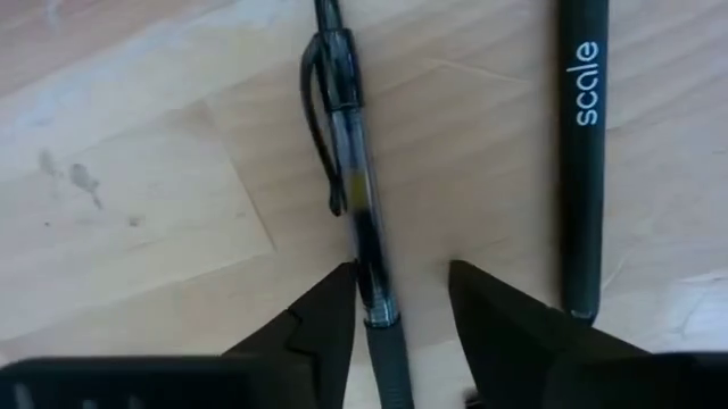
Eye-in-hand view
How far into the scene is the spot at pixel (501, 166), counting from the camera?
In camera coordinates, the spot at pixel (501, 166) has a depth of 8.1 cm.
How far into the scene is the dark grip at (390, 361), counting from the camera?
In camera coordinates, the dark grip at (390, 361) has a depth of 9.7 cm.
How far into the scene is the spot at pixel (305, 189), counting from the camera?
In camera coordinates, the spot at pixel (305, 189) has a depth of 8.8 cm.
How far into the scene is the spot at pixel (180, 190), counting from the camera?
In camera coordinates, the spot at pixel (180, 190) has a depth of 9.4 cm.
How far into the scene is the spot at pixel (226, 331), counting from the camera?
In camera coordinates, the spot at pixel (226, 331) has a depth of 10.7 cm.
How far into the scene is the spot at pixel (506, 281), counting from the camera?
In camera coordinates, the spot at pixel (506, 281) has a depth of 9.0 cm.
